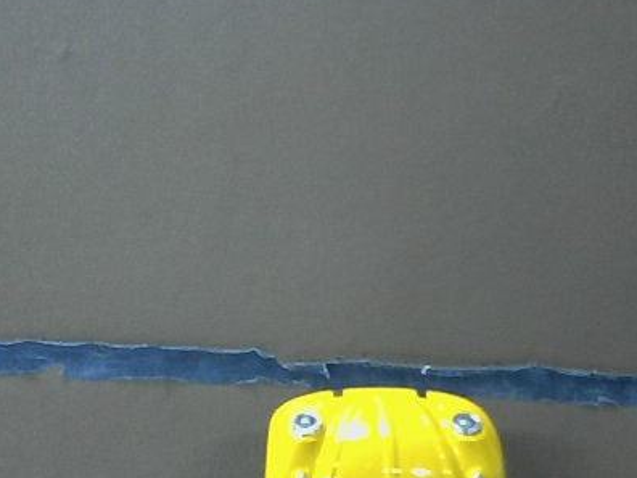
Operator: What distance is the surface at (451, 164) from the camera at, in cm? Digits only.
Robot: 19.9
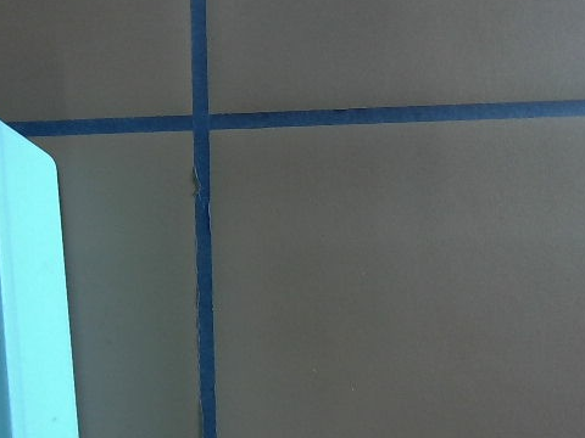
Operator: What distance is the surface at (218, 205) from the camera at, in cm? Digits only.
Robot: 36.0
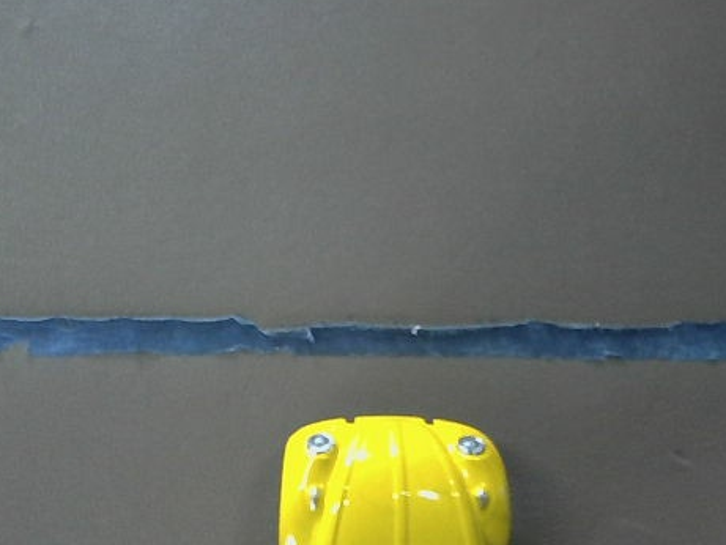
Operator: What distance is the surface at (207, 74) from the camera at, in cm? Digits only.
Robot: 18.7
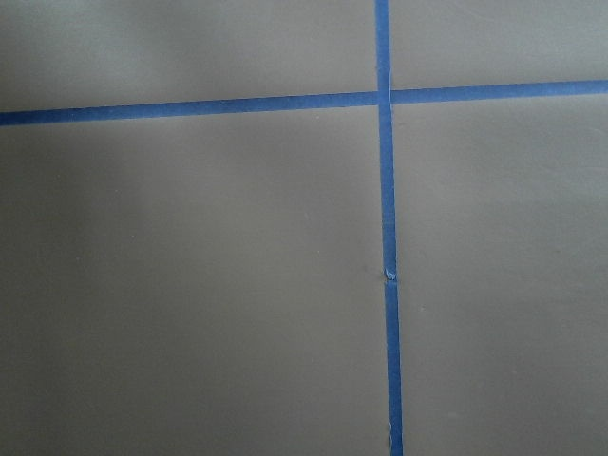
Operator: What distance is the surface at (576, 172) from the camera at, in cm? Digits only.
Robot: 32.8
